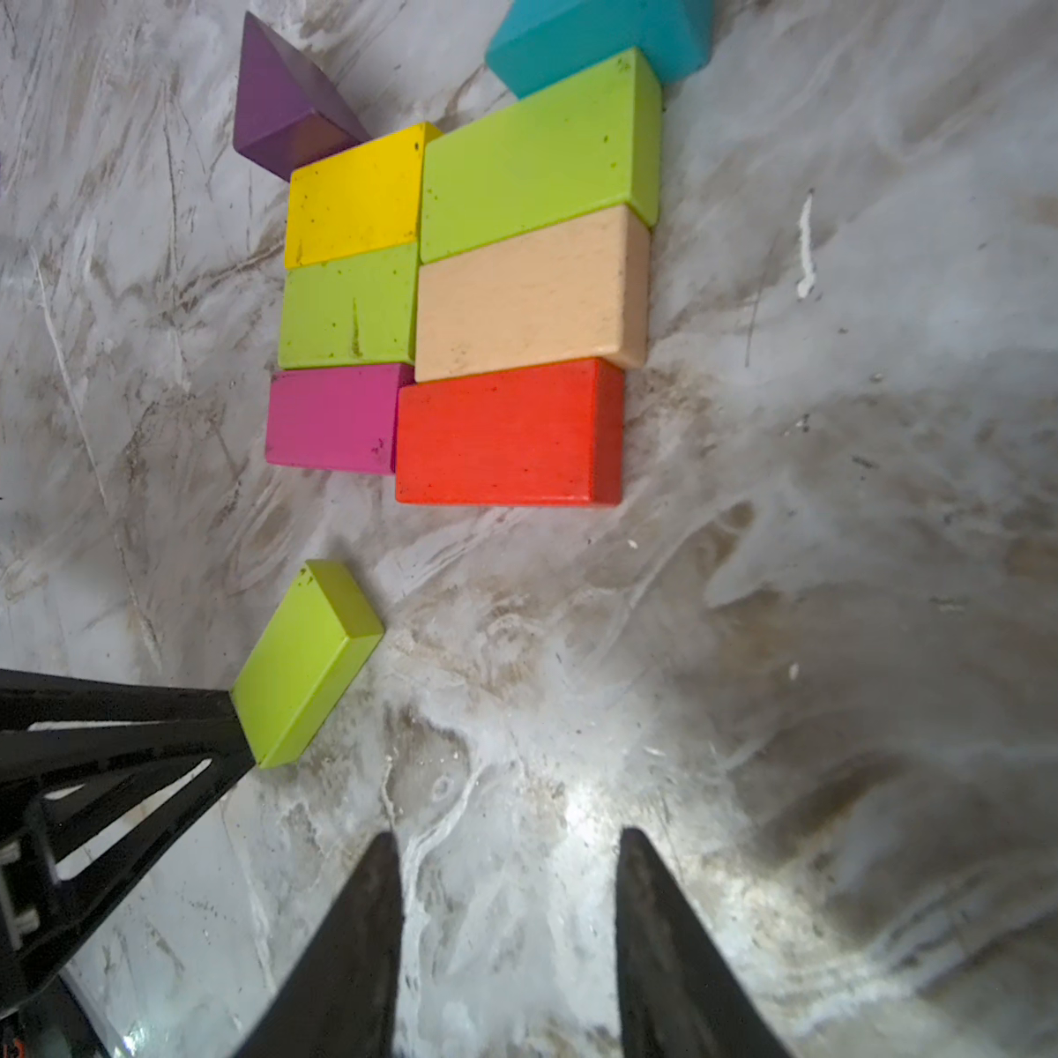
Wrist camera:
Operator: The lime green block at pixel [324, 629] — how long is it? (in millimetres) Digits only.
Robot: 64
Operator: With the gripper opened to 40 mm, will the tan block at pixel [535, 299] fit between the fingers?
Robot: yep
Operator: Which of the two, the magenta block at pixel [330, 406] or the red block at pixel [512, 438], is further from the camera?
Robot: magenta block
